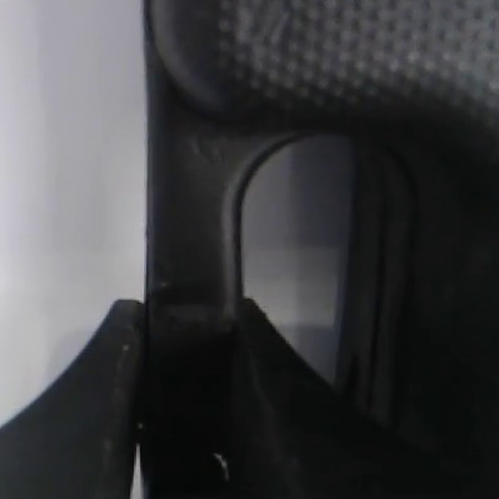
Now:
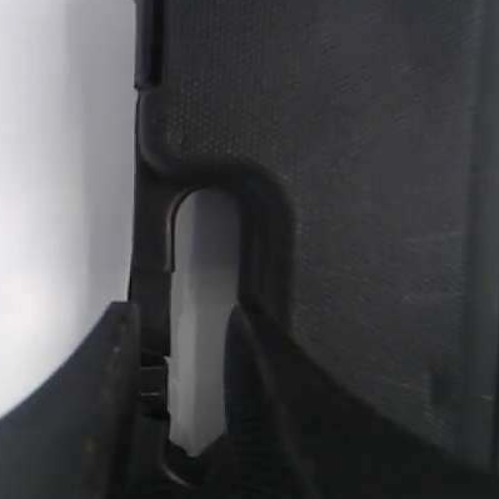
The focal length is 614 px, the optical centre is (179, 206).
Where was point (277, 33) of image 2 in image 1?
out of view
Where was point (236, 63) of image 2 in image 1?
out of view
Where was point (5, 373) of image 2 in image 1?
out of view
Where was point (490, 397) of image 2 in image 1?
out of view
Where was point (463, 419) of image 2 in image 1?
out of view
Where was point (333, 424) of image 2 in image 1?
on the gripper
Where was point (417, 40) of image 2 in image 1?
out of view
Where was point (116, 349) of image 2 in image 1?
on the gripper
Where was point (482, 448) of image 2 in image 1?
out of view
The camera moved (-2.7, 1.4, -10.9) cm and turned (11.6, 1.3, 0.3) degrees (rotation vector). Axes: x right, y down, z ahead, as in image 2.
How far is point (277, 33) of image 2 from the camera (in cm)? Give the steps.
Match in image 1: out of view, so can't triangulate
Estimated depth ≈ 18.3 cm
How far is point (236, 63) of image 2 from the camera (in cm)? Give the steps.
Match in image 1: out of view, so can't triangulate
Estimated depth ≈ 18.4 cm
